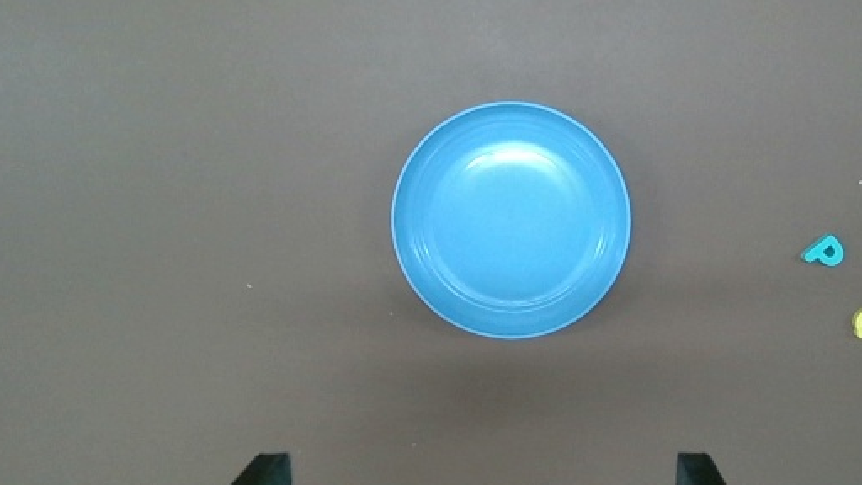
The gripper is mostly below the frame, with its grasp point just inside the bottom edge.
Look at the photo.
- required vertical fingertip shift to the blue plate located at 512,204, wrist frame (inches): up 1.6
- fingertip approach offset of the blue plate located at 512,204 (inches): 15.6
